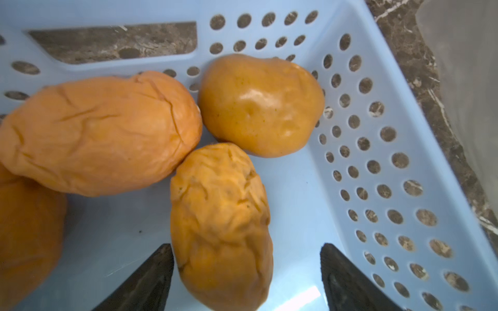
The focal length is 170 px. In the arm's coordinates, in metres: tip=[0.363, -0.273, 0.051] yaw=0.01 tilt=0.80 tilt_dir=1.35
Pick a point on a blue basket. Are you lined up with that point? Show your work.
Blue basket: at (377, 161)
Spot straight below the gripper: (247, 253)
Error right in the image ≈ 0.072 m
Error up in the image ≈ 0.047 m
Image right, in the arm's axes = (cos(yaw), sin(yaw)) = (cos(0.01), sin(0.01)) = (1.000, 0.010)
Image up, in the arm's axes = (-sin(yaw), cos(yaw)) = (-0.010, 1.000)
Move = error right * image right + error up * image up = 0.072 * (1.000, 0.010) + 0.047 * (-0.010, 1.000) = (0.072, 0.048) m
Target = tip + move = (0.363, -0.273) + (0.072, 0.048) = (0.435, -0.225) m
Distance to move = sqrt(0.072^2 + 0.048^2) = 0.087 m
Lined up (within 0.02 m)? 0.087 >= 0.02, so no
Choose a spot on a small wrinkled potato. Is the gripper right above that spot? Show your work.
Small wrinkled potato: at (220, 215)
Spot straight below the gripper: (247, 253)
Error right in the image ≈ -0.017 m
Error up in the image ≈ 0.019 m
Image right, in the arm's axes = (cos(yaw), sin(yaw)) = (cos(0.01), sin(0.01)) = (1.000, 0.010)
Image up, in the arm's axes = (-sin(yaw), cos(yaw)) = (-0.010, 1.000)
Move = error right * image right + error up * image up = -0.017 * (1.000, 0.010) + 0.019 * (-0.010, 1.000) = (-0.017, 0.019) m
Target = tip + move = (0.363, -0.273) + (-0.017, 0.019) = (0.346, -0.254) m
Distance to move = sqrt((-0.017)^2 + 0.019^2) = 0.025 m
Lined up (within 0.02 m)? 0.025 >= 0.02, so no
